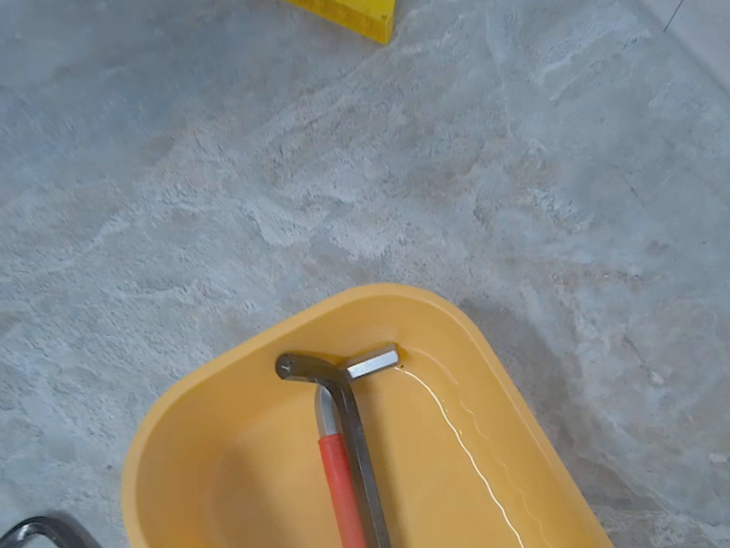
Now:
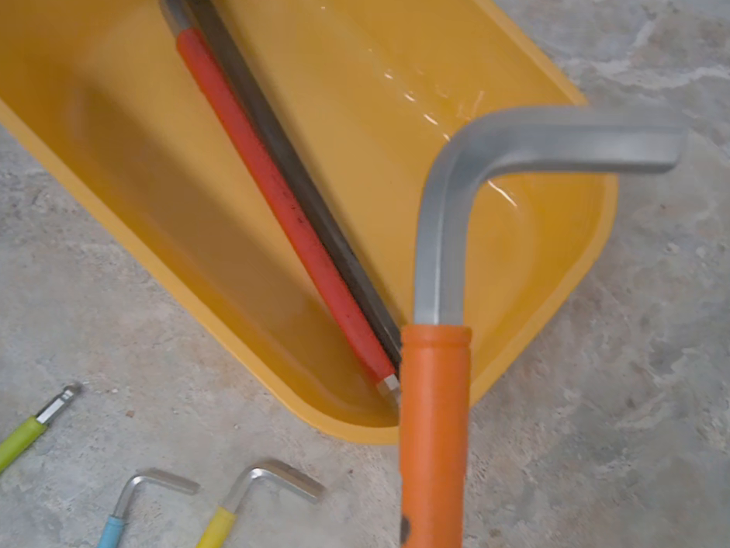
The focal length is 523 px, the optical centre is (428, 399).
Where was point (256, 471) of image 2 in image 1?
out of view
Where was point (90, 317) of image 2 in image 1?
out of view
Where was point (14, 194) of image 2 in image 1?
hidden
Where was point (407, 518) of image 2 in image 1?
out of view
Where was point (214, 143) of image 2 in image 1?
[326, 531]
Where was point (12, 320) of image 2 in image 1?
out of view
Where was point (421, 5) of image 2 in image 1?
[548, 499]
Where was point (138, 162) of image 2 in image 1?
[255, 534]
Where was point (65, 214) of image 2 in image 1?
out of view
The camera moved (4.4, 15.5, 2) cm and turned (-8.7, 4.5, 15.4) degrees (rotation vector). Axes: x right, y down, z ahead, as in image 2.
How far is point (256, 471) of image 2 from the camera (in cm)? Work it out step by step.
Match in image 1: out of view, so can't triangulate
Depth by eye ≈ 23.8 cm
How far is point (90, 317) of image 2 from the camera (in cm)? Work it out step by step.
Match in image 1: out of view, so can't triangulate
Depth by eye ≈ 24.3 cm
